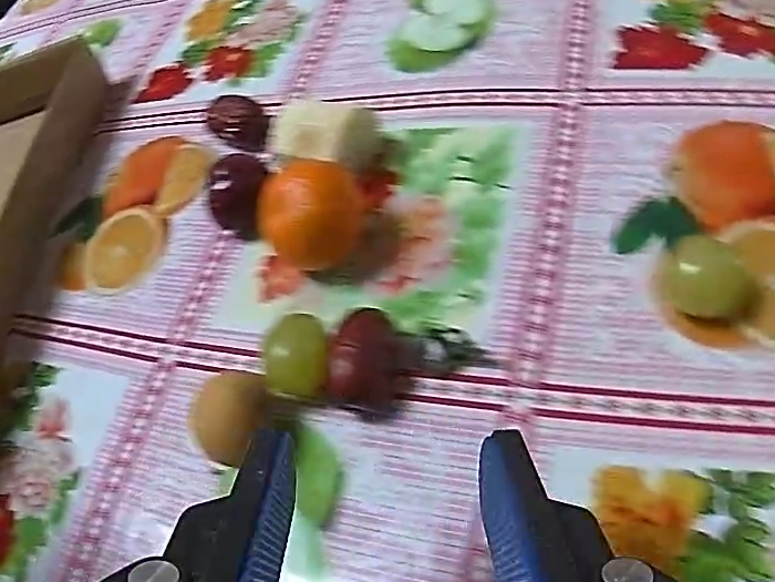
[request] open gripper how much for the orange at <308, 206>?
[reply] Approximately 1.4 inches.
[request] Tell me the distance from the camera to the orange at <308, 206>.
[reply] Approximately 8.3 inches.
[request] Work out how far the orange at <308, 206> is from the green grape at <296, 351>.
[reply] Approximately 1.8 inches.
